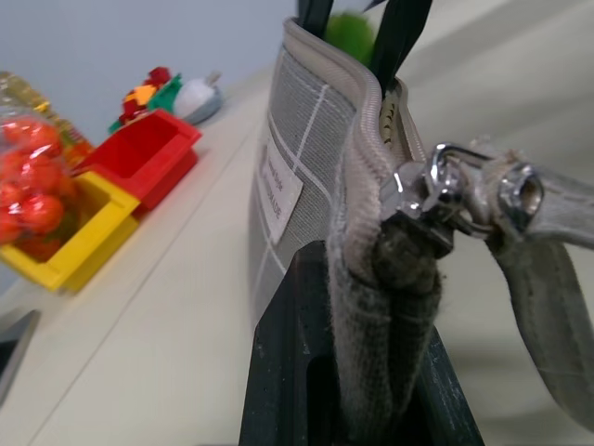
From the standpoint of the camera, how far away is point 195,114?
622 mm

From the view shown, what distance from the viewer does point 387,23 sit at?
0.095 metres

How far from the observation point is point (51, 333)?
334 millimetres

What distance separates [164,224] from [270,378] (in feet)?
1.130

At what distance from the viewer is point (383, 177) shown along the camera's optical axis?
0.194 ft

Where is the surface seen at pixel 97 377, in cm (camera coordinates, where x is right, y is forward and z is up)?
(-12.8, 23.5, -9.9)

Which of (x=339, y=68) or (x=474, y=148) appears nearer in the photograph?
(x=474, y=148)

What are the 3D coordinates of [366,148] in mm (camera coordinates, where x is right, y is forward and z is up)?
(13, 68, 14)

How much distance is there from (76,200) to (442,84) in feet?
1.263

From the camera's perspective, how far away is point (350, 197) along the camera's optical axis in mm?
61

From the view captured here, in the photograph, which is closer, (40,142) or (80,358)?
(80,358)

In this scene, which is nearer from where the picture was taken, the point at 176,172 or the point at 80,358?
the point at 80,358

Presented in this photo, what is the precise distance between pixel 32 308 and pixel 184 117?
1.214 feet

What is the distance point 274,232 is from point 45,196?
33.3cm

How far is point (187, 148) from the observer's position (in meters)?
0.444

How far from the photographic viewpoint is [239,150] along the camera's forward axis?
1.364 feet

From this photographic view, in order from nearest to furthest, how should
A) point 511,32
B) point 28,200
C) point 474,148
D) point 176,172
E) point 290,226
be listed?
point 474,148, point 290,226, point 511,32, point 28,200, point 176,172

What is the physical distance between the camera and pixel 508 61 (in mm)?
236

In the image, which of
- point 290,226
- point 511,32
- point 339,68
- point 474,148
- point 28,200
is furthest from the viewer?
point 28,200

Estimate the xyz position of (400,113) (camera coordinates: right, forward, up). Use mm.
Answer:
(27, 95, 29)

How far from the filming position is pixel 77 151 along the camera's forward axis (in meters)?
0.538

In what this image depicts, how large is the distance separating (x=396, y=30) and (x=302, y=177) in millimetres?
51

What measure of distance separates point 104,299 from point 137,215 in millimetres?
133
